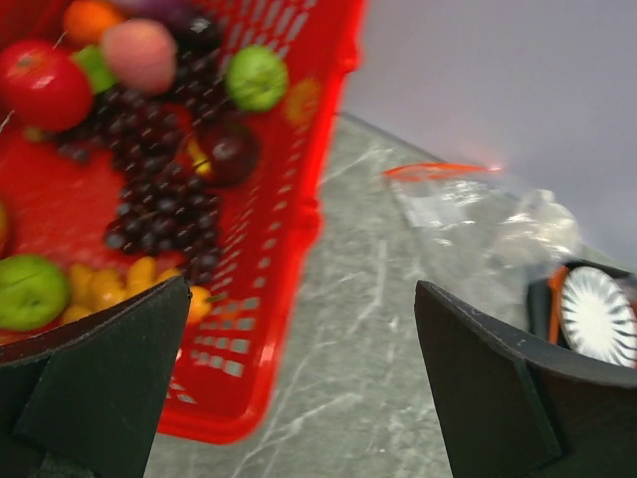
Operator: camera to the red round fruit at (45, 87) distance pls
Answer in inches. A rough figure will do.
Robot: 14 inches.
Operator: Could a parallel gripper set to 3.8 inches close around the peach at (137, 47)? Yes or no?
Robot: Yes.
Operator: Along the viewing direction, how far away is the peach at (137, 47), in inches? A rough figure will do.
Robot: 16 inches.
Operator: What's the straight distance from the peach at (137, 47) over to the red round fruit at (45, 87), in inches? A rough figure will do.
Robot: 4 inches.
